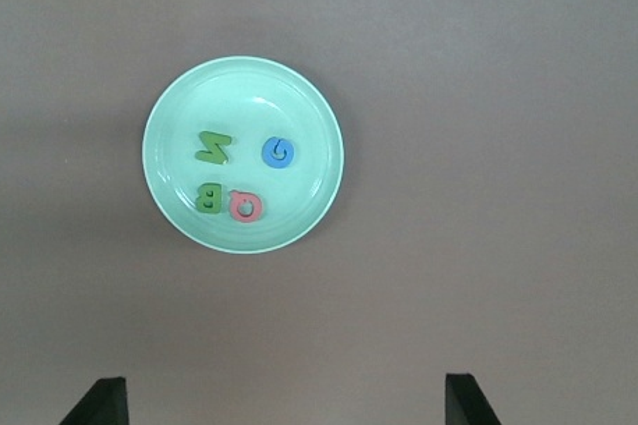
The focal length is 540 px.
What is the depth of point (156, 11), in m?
0.52
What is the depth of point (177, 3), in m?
0.52
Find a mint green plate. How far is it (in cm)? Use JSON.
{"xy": [243, 144], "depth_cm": 55.1}
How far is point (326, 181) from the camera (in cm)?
55.2
